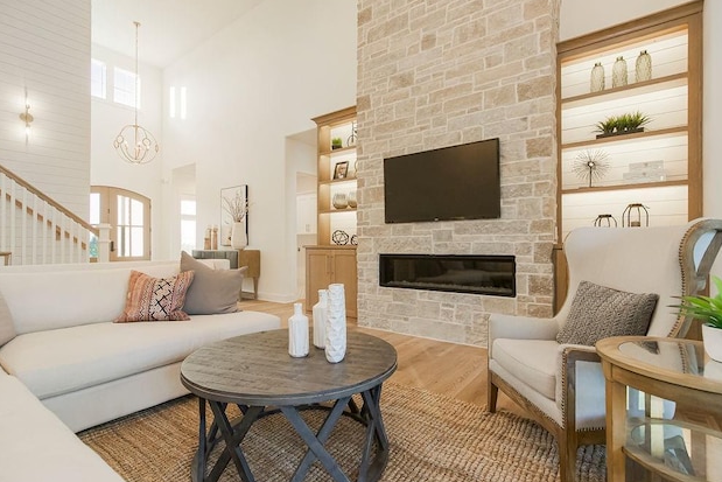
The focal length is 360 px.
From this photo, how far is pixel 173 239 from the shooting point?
827 cm

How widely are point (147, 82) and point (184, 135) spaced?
1843 millimetres

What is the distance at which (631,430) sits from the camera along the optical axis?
4.08 feet

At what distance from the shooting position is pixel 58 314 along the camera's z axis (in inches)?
86.7

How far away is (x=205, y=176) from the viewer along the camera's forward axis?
7.30m

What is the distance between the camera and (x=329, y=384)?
1.27 m

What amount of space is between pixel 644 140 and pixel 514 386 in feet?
8.70

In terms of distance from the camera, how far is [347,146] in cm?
507

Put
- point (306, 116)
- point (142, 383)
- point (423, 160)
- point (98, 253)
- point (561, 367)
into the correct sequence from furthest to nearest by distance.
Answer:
point (306, 116) → point (98, 253) → point (423, 160) → point (142, 383) → point (561, 367)

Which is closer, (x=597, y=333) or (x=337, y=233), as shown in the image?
(x=597, y=333)

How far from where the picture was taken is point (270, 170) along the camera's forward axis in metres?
6.12

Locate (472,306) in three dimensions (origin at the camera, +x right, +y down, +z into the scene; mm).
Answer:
(1079, 628, 3444)

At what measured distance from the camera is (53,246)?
4.48 m

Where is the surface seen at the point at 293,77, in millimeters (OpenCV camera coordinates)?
(-1107, -2676, 5848)

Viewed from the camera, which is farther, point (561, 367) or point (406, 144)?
point (406, 144)

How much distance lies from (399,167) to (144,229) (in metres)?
6.90

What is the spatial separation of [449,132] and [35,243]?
5038mm

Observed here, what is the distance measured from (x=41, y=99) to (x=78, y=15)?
4.85 ft

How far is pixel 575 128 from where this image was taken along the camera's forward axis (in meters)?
3.39

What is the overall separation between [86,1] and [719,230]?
790cm

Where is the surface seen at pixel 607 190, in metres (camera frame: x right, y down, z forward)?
(2.15, -0.44, 3.12)

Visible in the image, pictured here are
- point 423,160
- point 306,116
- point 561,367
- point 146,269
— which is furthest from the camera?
point 306,116
